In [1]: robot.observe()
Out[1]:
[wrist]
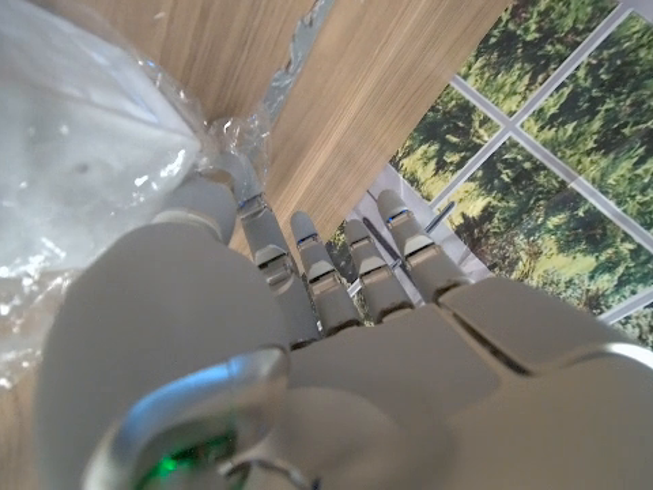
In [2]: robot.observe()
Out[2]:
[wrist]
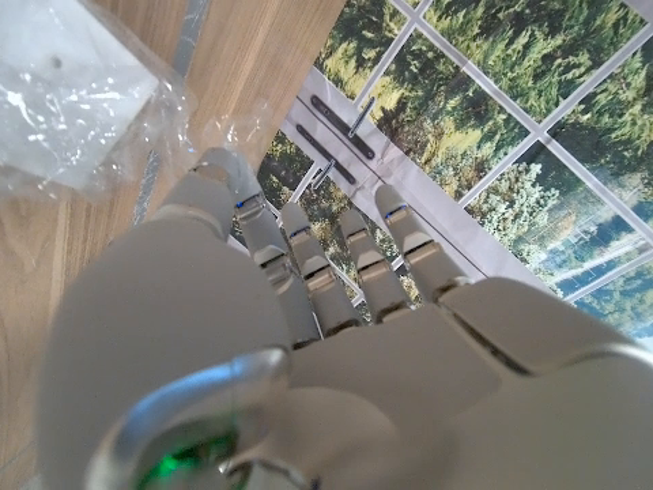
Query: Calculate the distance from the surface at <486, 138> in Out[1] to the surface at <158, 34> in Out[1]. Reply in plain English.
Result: Roughly 13.9 in in a straight line.
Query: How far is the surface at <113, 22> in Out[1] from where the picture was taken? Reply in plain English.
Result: It's about 4.0 in away.
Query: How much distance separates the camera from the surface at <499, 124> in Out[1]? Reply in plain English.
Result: Roughly 14.0 in.
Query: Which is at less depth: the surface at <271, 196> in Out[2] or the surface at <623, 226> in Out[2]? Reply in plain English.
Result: The surface at <623, 226> in Out[2] is nearer the lens.
